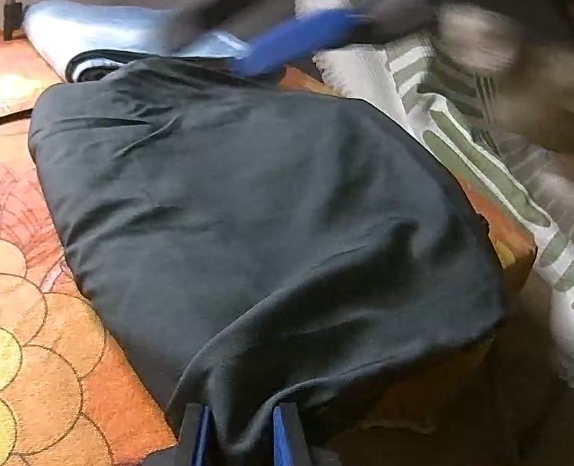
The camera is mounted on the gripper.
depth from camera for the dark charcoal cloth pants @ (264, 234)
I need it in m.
0.195 m
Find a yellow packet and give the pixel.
Not visible
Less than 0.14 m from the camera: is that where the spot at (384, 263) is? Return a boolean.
False
